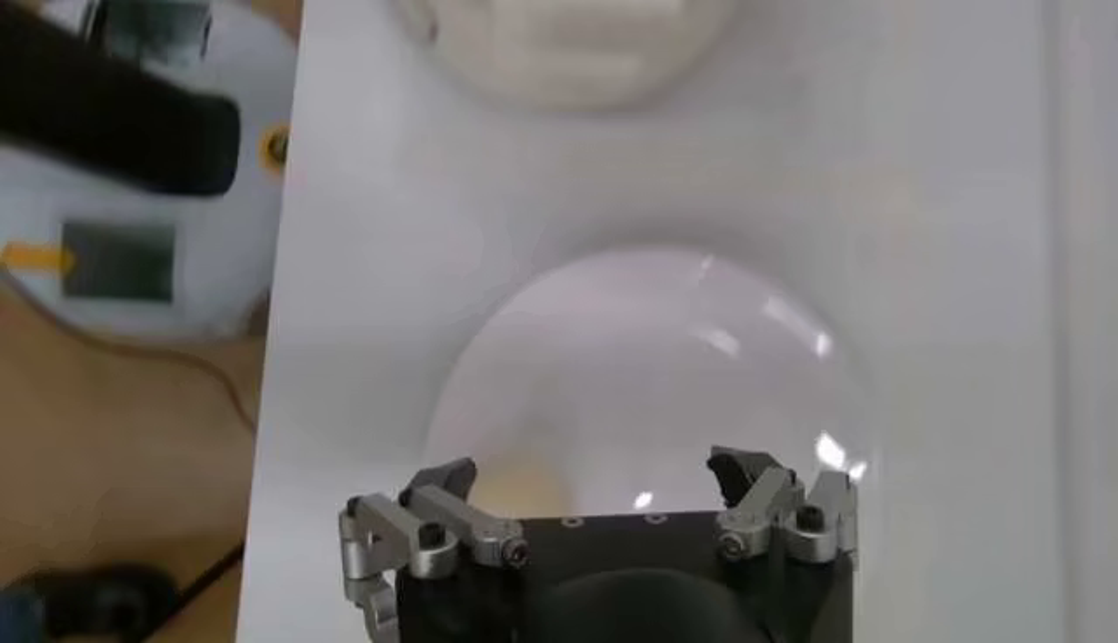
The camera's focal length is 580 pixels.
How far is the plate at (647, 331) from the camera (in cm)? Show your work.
True size ≈ 29.5 cm
Edges: (446, 389), (850, 371)
Size in the image = √((850 − 446)² + (389 − 371)²) = 404 px
Depth = focal length × true size / size in the image = 580 × 29.5 / 404 = 42.4 cm
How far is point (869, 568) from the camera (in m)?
0.421
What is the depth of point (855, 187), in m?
0.451
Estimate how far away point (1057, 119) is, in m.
0.468
